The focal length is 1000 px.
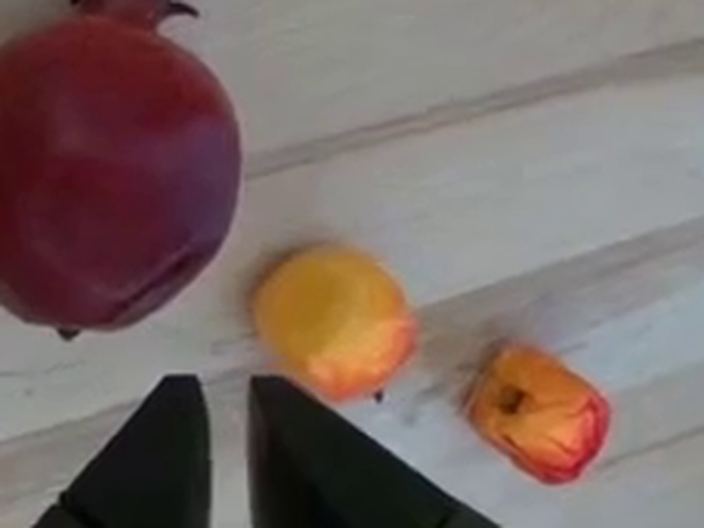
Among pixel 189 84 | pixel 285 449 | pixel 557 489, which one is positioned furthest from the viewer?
pixel 557 489

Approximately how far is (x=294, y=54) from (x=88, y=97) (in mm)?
63

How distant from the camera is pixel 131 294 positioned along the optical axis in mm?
135

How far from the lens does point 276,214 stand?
19.7 centimetres

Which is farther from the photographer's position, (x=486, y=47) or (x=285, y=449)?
(x=486, y=47)

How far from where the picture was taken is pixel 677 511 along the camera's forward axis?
32.5cm

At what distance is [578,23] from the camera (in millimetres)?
216

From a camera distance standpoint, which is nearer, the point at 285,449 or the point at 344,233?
the point at 285,449

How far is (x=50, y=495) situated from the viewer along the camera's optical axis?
0.199 metres

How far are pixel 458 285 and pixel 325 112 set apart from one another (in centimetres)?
5.9

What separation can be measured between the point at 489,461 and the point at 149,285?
15.2 cm

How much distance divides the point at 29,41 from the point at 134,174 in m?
0.025

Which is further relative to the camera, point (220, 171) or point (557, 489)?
point (557, 489)

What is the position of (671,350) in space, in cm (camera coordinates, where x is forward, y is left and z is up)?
(28.5, -8.0, -2.2)

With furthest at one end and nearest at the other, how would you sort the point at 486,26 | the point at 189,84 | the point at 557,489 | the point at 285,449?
the point at 557,489 → the point at 486,26 → the point at 189,84 → the point at 285,449

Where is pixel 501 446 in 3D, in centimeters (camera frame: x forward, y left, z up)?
(24.4, -3.2, -4.2)

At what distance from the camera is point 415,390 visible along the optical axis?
0.241 meters

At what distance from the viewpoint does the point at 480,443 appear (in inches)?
10.32

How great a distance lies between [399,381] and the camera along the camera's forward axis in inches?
9.32

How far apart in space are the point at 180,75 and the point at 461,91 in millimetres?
83

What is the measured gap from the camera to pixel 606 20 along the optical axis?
0.220 metres

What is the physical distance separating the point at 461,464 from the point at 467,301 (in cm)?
5.0

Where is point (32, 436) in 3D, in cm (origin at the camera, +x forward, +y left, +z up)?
(19.0, 6.3, -3.4)
